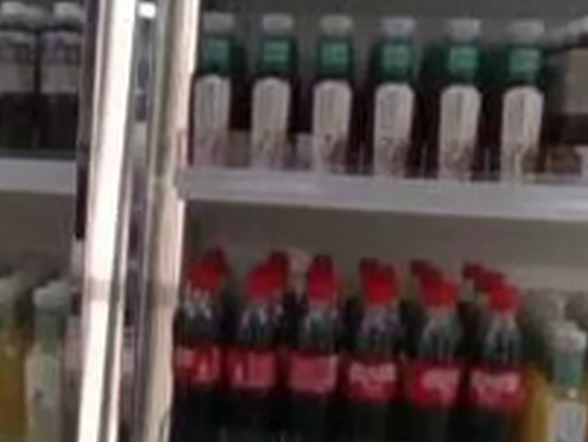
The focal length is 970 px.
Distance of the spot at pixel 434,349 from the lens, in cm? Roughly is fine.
117
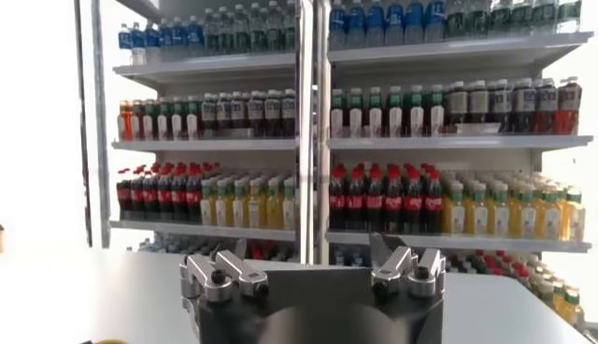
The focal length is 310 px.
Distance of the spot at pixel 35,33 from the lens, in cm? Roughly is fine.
223
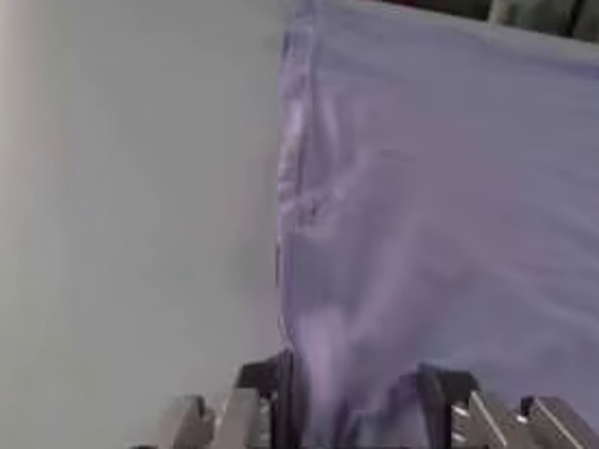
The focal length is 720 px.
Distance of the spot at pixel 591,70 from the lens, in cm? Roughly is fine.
42
